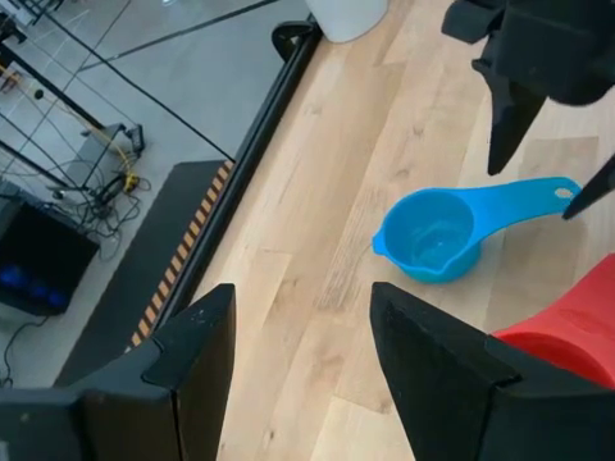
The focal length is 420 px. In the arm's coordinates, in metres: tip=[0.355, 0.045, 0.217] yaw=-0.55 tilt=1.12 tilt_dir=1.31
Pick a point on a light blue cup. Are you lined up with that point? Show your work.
Light blue cup: pixel (440, 222)
Going straight down, the gripper lands at: (467, 459)
Error right in the image ≈ 0.032 m (as if seen from straight overhead; perspective puts the point's pixel left of the landing spot)
Error up in the image ≈ 0.168 m
Image right, in the arm's axes = (cos(yaw), sin(yaw)) = (cos(-0.55), sin(-0.55)) = (0.853, -0.523)
Image up, in the arm's axes = (-sin(yaw), cos(yaw)) = (0.523, 0.853)
Move = error right · image right + error up · image up = 0.032 · (0.853, -0.523) + 0.168 · (0.523, 0.853) = (0.115, 0.127) m
New position = tip + move = (0.355, 0.045) + (0.115, 0.127) = (0.470, 0.172) m
Length of the move = √(0.115² + 0.127²) = 0.171 m
Lined up (within 0.02 m)? 0.171 ≥ 0.02, so no
